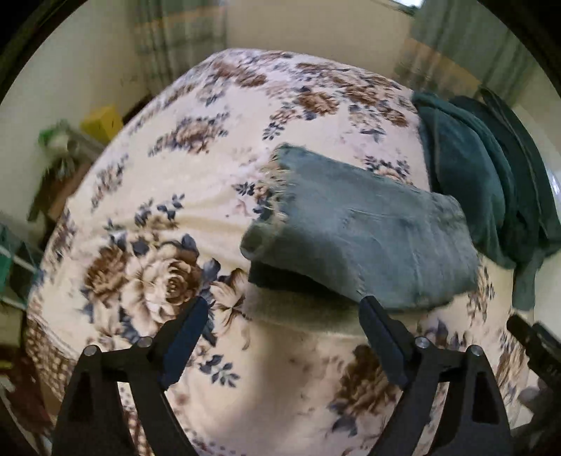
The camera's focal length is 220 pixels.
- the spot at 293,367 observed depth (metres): 0.283
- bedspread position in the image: 147,218
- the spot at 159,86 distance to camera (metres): 1.306
